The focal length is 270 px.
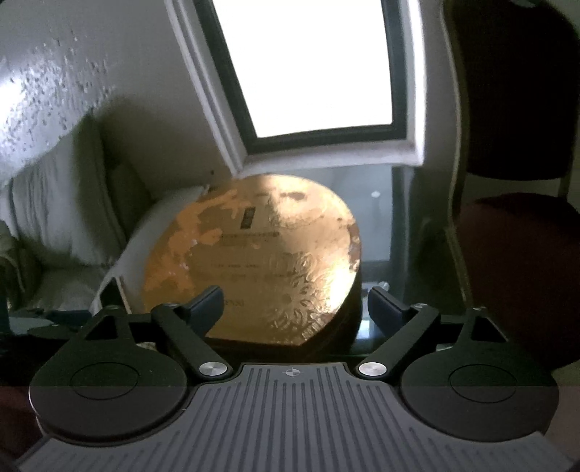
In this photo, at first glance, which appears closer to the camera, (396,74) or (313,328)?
(313,328)

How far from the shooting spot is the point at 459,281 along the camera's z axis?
39.0 cm

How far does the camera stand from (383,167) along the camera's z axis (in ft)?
2.10

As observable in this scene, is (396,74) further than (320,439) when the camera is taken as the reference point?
Yes

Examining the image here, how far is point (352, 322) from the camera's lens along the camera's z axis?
362 mm

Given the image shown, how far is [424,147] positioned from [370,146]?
0.18 metres

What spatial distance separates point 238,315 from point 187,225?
0.23 m

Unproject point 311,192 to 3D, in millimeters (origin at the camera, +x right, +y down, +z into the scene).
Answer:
(24, -70, 461)

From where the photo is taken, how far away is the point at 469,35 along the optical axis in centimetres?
32.7

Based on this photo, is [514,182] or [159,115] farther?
[159,115]

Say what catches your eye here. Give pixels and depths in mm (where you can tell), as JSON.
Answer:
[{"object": "round gold board", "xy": [250, 261], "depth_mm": 392}, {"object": "glass counter", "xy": [377, 225]}]

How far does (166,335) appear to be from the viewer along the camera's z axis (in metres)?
0.07

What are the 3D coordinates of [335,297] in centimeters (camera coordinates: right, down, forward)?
(4.7, 7.7, 32.2)

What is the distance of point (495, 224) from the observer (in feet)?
1.33

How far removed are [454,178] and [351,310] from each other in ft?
1.18

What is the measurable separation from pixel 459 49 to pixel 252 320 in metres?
0.58

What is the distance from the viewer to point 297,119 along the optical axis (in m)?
0.73

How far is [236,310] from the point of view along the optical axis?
342mm
